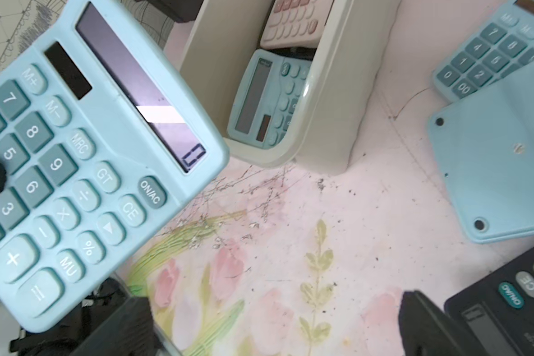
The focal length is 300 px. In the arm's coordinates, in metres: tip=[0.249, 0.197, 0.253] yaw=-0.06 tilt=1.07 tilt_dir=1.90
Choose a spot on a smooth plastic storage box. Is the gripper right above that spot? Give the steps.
Smooth plastic storage box: pixel (354, 52)
Spot straight below the gripper: (427, 309)
Gap right in the picture ≈ -0.003 m
Gap up in the picture ≈ 0.207 m
Picture right, in the arm's axes = (cos(yaw), sin(yaw)) = (cos(-0.06), sin(-0.06)) = (0.998, -0.060)
Picture up, in the arm's axes = (-sin(yaw), cos(yaw)) = (0.060, 0.998)
Move = gap right * picture right + gap up * picture up = -0.003 * (0.998, -0.060) + 0.207 * (0.060, 0.998) = (0.009, 0.207) m
New position = tip + move = (0.249, 0.197) + (0.009, 0.207) = (0.258, 0.404) m
Distance to move = sqrt(0.009^2 + 0.207^2) = 0.207 m
Lined up (within 0.02 m)? 0.207 >= 0.02, so no
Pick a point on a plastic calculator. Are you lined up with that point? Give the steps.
Plastic calculator: pixel (88, 153)
Spot straight below the gripper: (427, 309)
Gap right in the picture ≈ -0.100 m
Gap up in the picture ≈ 0.066 m
Picture right, in the arm's axes = (cos(yaw), sin(yaw)) = (cos(-0.06), sin(-0.06)) = (0.998, -0.060)
Picture up, in the arm's axes = (-sin(yaw), cos(yaw)) = (0.060, 0.998)
Move = gap right * picture right + gap up * picture up = -0.100 * (0.998, -0.060) + 0.066 * (0.060, 0.998) = (-0.096, 0.072) m
New position = tip + move = (0.249, 0.197) + (-0.096, 0.072) = (0.153, 0.269) m
Distance to move = sqrt((-0.096)^2 + 0.072^2) = 0.120 m
Lined up (within 0.02 m)? 0.120 >= 0.02, so no
